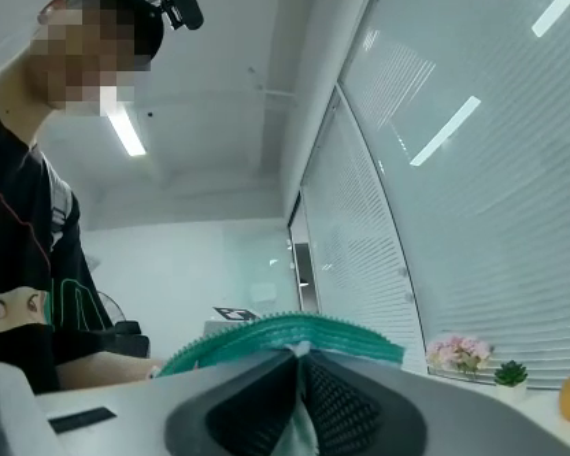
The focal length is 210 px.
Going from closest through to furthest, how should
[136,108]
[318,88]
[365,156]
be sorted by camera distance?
[365,156], [318,88], [136,108]

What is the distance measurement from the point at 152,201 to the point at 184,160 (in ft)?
2.47

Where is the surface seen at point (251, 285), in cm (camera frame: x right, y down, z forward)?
(-42.1, 70.1, 247.2)

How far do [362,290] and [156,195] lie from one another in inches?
122.92

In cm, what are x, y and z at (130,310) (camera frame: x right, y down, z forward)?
(-198.6, 98.2, 221.2)

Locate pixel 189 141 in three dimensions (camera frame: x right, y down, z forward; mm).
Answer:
(-1273, -1162, 2614)

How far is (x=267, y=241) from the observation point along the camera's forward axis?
2.78 m

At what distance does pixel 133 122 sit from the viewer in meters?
1.62

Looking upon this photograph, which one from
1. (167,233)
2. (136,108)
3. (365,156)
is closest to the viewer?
(365,156)

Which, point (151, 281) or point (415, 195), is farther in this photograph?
point (151, 281)

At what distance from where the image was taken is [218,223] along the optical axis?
2.81 metres

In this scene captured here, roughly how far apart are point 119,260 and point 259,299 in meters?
2.00

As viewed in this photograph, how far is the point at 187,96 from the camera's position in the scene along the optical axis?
6.701ft

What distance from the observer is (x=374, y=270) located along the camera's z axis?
0.86 m

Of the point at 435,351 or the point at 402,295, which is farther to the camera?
the point at 402,295

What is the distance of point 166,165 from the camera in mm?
2883

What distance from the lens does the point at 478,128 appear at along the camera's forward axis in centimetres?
37.6

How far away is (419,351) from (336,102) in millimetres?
1427

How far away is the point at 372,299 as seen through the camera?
87.1 centimetres

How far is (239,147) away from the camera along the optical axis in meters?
2.83

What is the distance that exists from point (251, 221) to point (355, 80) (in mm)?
2212

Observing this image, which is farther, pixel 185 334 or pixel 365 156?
pixel 185 334

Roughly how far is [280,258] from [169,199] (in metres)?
1.85
